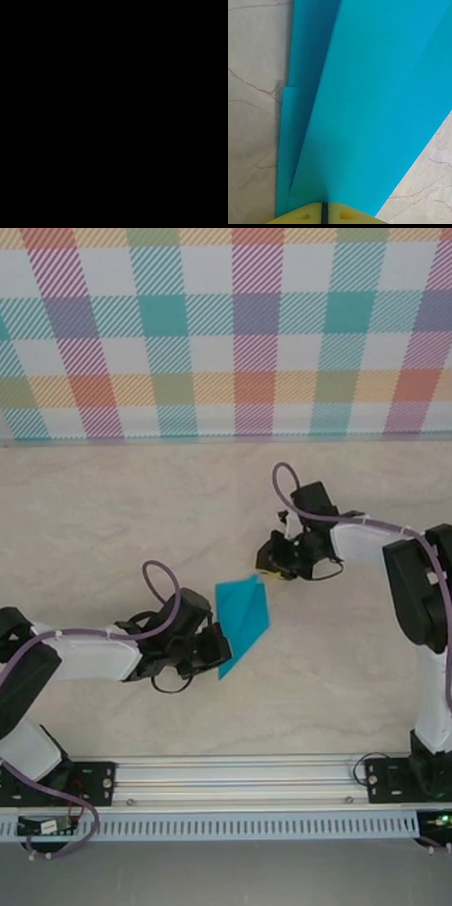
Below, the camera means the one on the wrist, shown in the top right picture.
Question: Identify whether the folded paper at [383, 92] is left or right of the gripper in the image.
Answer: right

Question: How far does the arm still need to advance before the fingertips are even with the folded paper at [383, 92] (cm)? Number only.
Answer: 0.9

